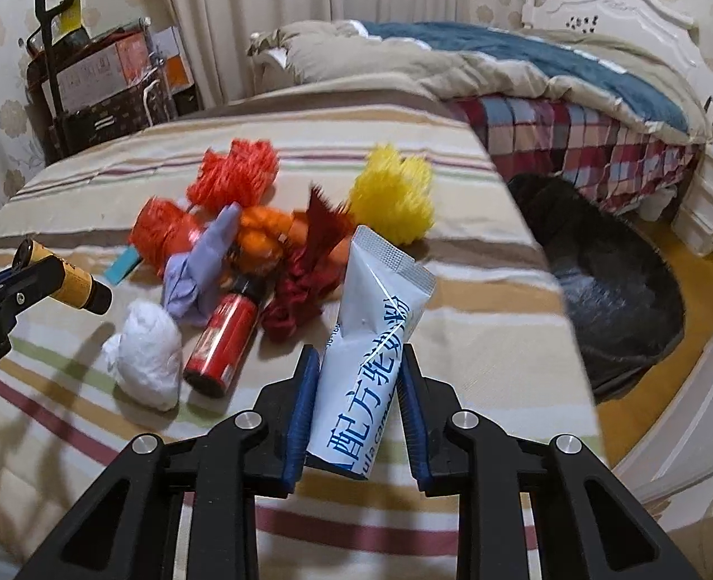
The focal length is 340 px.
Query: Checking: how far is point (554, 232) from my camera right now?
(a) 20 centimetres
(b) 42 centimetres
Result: b
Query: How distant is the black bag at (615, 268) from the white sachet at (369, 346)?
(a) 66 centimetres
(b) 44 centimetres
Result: b
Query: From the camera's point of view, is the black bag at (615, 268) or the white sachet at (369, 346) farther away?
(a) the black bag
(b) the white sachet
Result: a
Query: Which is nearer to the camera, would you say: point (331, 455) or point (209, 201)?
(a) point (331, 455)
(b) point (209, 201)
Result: a
